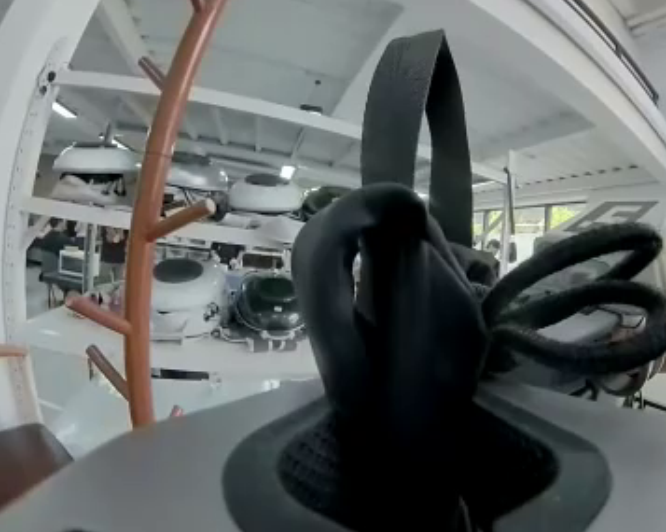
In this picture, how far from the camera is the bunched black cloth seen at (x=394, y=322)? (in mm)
approximately 86 mm
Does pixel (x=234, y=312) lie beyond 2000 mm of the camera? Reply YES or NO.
NO
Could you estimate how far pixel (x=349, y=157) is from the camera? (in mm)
approximately 1417 mm
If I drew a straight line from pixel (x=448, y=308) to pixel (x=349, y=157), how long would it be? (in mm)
approximately 1456 mm
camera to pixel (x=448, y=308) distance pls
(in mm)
approximately 81 mm
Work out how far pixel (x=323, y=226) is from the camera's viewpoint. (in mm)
approximately 82 mm
